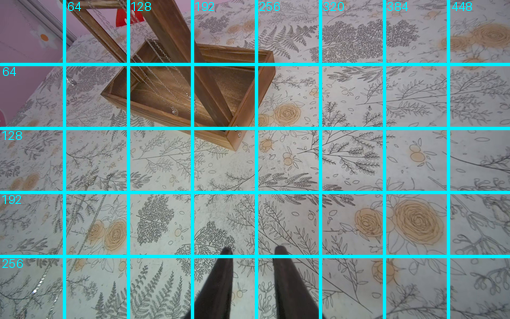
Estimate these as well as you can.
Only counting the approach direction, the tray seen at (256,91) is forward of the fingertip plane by 213 mm.
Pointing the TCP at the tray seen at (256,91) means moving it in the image up.
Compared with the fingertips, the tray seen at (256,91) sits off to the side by 5 mm to the right.
